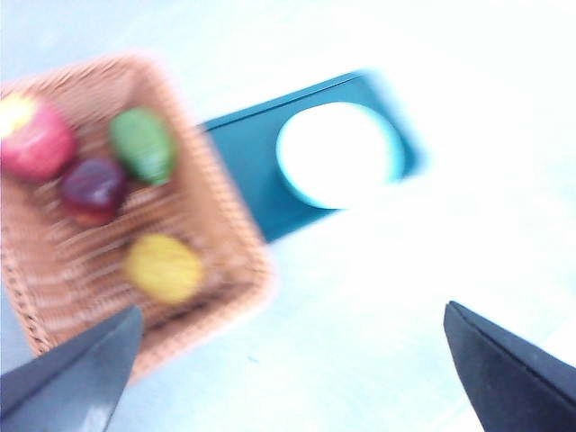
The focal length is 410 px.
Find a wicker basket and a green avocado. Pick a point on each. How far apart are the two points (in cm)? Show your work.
Wicker basket: pixel (65, 283), depth ≈ 37.1 cm
Green avocado: pixel (142, 144), depth ≈ 37.9 cm
Offset across the image ≈ 14.4 cm
Depth offset = 37.9 - 37.1 = 0.8 cm
Total distance = √(offset across the image² + depth offset²) = √(14.4² + 0.8²) = 14.4 cm
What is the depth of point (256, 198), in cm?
44.9
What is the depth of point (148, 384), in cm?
36.9
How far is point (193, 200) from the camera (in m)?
0.415
